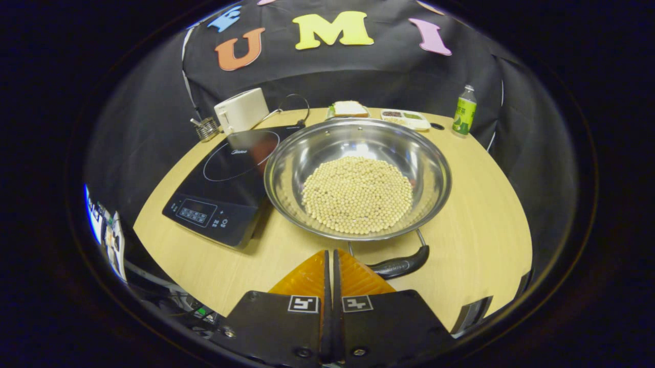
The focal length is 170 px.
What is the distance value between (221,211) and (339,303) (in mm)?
232

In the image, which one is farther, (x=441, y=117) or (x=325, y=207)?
(x=441, y=117)

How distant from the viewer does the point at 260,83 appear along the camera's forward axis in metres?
0.629

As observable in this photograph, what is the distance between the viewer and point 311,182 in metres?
0.291

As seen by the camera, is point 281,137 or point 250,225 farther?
point 281,137

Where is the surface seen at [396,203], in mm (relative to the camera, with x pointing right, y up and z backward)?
(108, -29, -244)

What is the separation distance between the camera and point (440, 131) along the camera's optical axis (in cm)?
43.0

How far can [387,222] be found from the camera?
22.1 centimetres

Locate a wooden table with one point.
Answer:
(486, 204)

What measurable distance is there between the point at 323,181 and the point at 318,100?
0.634 meters

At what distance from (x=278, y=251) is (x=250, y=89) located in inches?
34.76

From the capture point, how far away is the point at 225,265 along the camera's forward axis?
198 mm

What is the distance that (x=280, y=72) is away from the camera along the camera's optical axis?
58.5cm

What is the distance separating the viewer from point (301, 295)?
74 millimetres

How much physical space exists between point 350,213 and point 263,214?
5.81 inches

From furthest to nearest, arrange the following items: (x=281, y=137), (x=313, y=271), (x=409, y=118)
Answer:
(x=409, y=118)
(x=281, y=137)
(x=313, y=271)

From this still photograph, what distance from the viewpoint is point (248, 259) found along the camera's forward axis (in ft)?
0.682

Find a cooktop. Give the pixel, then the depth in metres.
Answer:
(231, 179), 0.274 metres

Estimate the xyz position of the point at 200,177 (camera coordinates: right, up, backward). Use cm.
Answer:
(-28.7, 2.6, -28.8)
